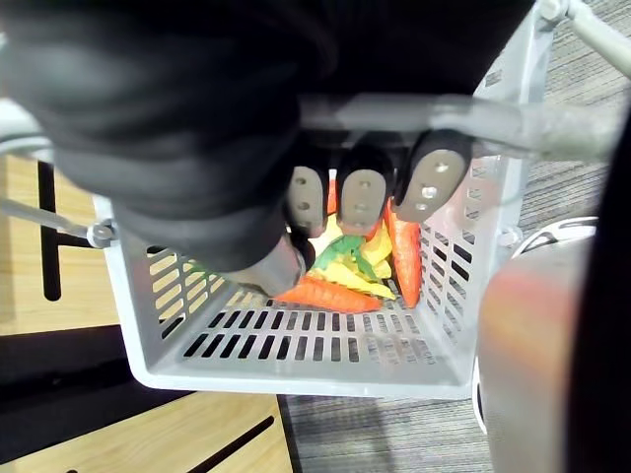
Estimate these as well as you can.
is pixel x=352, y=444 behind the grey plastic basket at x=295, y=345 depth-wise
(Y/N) Y
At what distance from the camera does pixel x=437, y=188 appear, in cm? Close to 8.7 cm.
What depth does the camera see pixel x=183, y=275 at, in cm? The camera is 28.4 cm from pixel x=183, y=275.
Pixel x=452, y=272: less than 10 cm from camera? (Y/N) N
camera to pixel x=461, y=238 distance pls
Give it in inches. It's roughly 9.8 in from the lens.
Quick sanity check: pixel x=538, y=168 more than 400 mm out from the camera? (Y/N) Y
